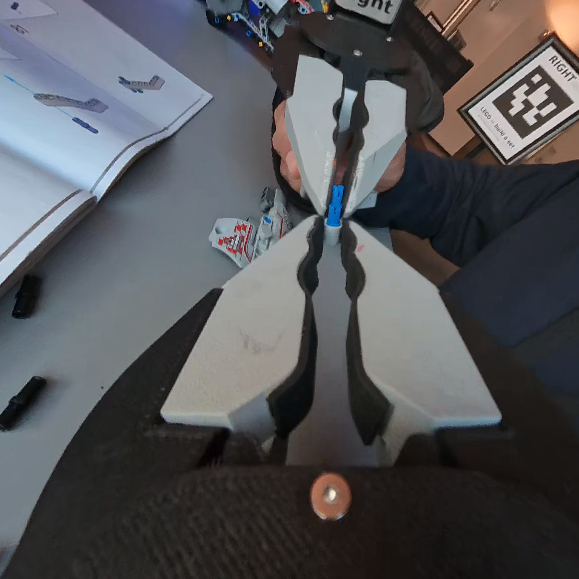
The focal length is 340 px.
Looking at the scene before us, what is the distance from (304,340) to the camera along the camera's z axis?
0.081 metres

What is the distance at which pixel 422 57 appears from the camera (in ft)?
4.056

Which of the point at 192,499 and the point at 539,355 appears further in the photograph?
the point at 539,355

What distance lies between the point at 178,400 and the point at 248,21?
1.606 ft

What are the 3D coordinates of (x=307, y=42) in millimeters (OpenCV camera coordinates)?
(11, -144, 186)

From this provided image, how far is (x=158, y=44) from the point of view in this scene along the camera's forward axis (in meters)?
0.304

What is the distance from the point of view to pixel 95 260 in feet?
0.540

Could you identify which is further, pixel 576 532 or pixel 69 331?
pixel 69 331

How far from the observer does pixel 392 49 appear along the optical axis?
194 mm

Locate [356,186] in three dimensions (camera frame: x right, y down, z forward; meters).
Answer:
(0.029, -0.045, 0.140)

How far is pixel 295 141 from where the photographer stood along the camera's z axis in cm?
15.2

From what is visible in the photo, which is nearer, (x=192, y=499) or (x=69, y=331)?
(x=192, y=499)

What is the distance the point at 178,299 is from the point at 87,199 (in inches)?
2.29

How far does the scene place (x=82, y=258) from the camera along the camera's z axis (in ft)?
0.532

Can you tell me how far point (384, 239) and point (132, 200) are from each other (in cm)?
24.9

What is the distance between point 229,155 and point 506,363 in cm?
25.7

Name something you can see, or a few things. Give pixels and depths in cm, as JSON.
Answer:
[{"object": "printed grey lego panel", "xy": [250, 235], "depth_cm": 21.0}, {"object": "blue pin", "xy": [334, 202], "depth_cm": 13.8}, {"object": "grey table", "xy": [138, 291], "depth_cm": 16.8}]

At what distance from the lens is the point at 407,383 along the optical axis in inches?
2.75
